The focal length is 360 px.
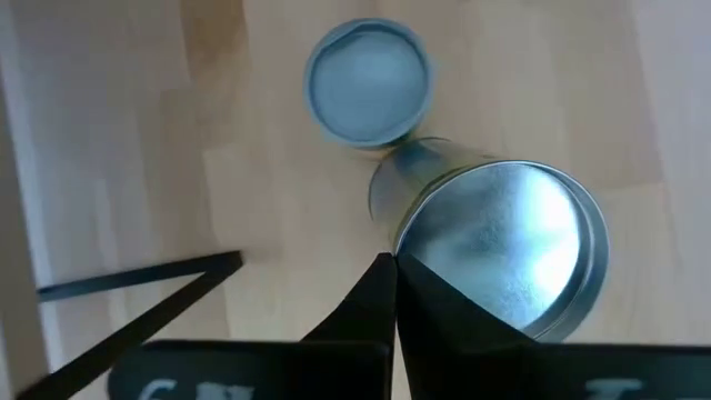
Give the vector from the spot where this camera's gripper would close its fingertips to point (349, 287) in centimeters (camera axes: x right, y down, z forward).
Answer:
(-1.6, 3.5, 12.5)

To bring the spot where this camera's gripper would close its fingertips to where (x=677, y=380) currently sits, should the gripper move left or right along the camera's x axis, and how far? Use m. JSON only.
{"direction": "right", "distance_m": 0.022}

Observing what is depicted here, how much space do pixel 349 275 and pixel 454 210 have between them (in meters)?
0.135

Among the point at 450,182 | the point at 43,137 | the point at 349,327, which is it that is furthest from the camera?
the point at 43,137

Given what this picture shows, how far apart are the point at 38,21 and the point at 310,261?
28.7 centimetres

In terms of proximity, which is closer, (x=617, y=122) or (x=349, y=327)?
(x=349, y=327)

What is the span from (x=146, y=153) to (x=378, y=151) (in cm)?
17.2

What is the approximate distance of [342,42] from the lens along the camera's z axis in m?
0.180

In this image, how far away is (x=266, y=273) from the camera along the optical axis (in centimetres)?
24.5

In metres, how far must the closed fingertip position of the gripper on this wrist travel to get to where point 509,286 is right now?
0.040

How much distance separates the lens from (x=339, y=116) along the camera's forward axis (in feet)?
0.590

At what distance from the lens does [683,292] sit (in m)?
0.202

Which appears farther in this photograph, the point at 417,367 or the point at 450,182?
the point at 450,182

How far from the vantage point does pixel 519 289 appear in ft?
0.381

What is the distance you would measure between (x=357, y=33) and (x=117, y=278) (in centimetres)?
24.1

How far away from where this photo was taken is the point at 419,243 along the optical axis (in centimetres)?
11.4

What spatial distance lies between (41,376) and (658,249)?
289 mm

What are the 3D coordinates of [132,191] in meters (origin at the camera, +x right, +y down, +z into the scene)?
(-0.167, -0.009, 0.263)

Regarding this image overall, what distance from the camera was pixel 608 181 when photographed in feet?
0.691

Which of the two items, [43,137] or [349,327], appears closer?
[349,327]

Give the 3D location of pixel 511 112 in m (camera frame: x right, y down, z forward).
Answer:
(0.095, -0.056, 0.221)

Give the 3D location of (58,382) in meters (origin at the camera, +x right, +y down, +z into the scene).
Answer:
(-0.096, 0.057, 0.114)

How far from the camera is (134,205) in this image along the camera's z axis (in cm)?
26.3

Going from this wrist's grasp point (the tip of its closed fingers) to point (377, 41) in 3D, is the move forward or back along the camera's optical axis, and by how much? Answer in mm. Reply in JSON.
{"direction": "forward", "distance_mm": 68}

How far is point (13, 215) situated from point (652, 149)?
0.299 metres

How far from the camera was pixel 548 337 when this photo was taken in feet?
0.386

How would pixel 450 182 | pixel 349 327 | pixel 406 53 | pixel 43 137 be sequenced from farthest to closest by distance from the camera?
pixel 43 137, pixel 406 53, pixel 450 182, pixel 349 327
